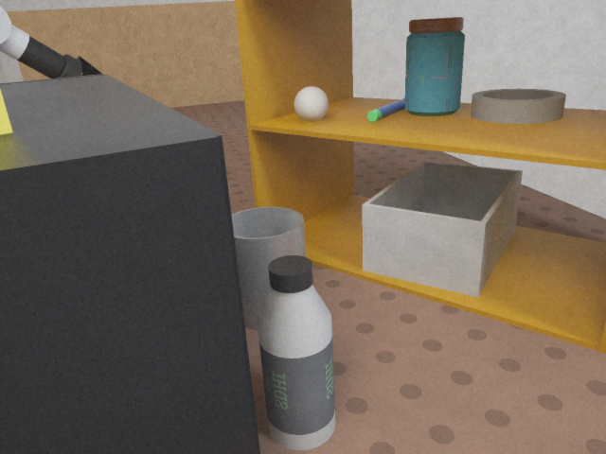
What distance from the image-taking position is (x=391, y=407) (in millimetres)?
391

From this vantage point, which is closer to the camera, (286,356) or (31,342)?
(31,342)

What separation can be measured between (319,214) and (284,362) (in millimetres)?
463

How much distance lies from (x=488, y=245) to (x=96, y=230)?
0.432m

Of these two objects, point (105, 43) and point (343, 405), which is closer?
point (343, 405)

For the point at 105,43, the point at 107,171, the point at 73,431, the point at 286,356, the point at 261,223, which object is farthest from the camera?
the point at 105,43

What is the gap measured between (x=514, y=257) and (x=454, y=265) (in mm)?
126

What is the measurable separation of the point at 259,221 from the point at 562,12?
221.7 cm

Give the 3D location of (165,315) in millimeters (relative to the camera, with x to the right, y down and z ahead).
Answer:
(-63, 41, 222)

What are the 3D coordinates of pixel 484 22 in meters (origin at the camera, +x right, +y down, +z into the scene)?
(0.850, -0.961, 2.276)

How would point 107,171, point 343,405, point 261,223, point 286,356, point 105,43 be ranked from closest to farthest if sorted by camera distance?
point 107,171, point 286,356, point 343,405, point 261,223, point 105,43

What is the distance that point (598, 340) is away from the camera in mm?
446

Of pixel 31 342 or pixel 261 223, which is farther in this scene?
pixel 261 223

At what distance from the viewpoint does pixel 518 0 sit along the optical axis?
2.193 m

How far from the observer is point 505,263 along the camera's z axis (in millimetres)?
590

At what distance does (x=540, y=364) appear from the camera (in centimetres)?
42.8

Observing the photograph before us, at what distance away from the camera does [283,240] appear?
0.466m

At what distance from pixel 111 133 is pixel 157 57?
1.823 meters

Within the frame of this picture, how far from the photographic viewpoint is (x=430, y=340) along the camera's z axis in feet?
1.534

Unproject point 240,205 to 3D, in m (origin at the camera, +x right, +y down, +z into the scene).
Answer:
(-0.108, -0.037, 0.847)

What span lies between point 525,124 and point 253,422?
43.4 cm

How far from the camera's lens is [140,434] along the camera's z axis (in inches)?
9.33

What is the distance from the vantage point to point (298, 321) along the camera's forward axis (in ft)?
1.049
